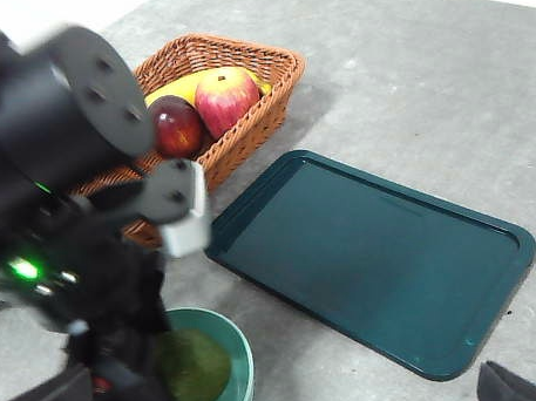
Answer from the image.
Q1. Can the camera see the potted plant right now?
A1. no

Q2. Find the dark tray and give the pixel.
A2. (x=368, y=262)

